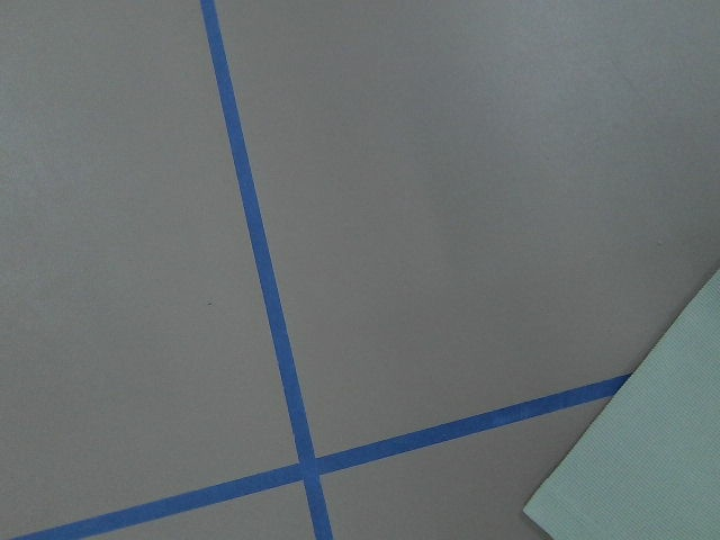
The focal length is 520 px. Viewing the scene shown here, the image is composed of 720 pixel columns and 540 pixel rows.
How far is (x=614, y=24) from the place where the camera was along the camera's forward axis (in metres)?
0.380

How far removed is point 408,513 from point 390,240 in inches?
6.60

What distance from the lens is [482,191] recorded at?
1.153 ft

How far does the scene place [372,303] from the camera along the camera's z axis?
0.335 m

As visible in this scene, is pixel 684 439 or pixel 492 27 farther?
pixel 492 27

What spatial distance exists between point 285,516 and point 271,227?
0.178 metres

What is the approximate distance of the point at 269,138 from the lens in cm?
35.8

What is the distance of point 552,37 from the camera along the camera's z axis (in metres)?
0.377

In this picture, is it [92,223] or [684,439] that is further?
[92,223]

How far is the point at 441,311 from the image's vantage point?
334mm

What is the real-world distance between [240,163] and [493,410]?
0.229 m

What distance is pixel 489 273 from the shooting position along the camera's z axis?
0.340m

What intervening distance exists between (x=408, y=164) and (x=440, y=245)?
6.0cm

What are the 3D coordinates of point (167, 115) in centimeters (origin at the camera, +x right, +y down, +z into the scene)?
(-13.3, -10.9, 36.1)

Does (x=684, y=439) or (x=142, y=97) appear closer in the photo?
(x=684, y=439)

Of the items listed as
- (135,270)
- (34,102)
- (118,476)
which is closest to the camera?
(118,476)

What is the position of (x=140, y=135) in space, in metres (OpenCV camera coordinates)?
(-0.151, -0.094, 0.357)

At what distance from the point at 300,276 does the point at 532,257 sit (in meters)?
0.152

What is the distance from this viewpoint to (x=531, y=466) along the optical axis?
1.034 ft

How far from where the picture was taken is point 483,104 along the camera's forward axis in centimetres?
36.5

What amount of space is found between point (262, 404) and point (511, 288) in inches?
6.82

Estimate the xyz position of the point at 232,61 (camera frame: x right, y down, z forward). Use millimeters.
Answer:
(-91, -150, 370)

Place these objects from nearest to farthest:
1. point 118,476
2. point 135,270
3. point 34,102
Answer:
point 118,476, point 135,270, point 34,102
